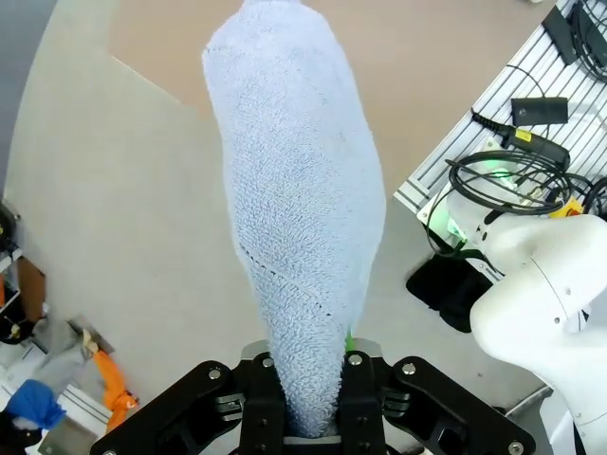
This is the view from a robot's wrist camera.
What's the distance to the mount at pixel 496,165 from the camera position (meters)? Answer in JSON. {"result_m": 0.625}
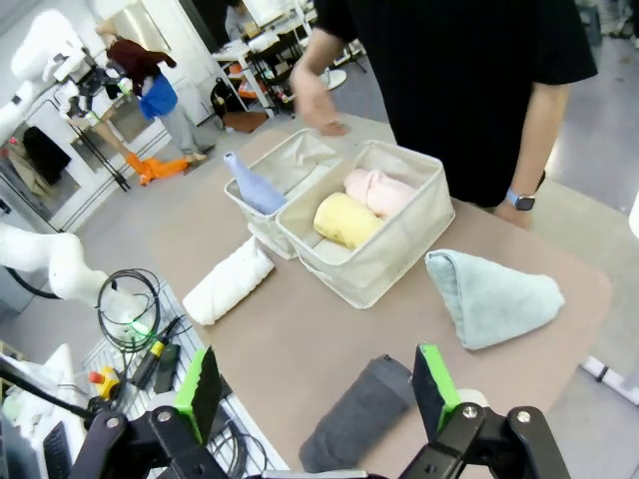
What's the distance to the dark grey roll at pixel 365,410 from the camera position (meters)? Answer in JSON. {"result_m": 0.467}
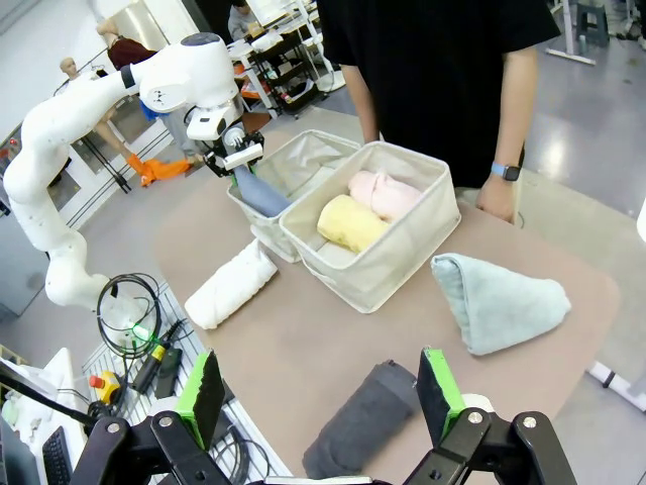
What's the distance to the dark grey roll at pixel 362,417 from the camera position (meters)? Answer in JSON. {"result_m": 0.467}
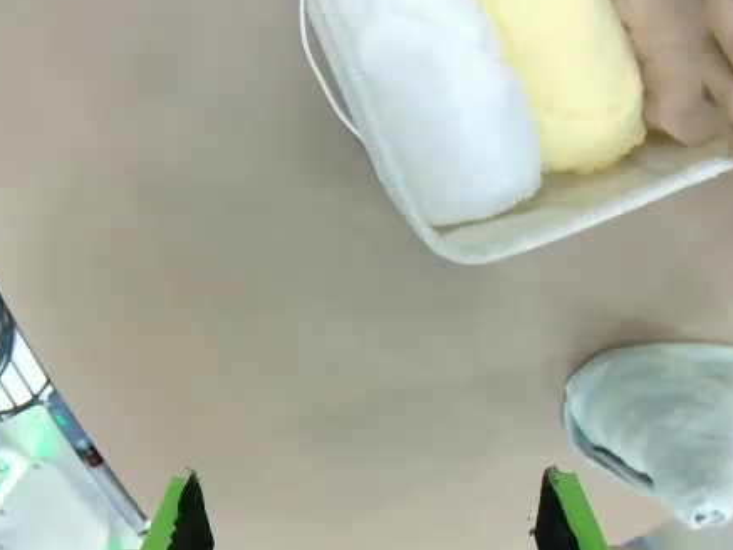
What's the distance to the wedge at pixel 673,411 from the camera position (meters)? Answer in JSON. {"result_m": 0.315}
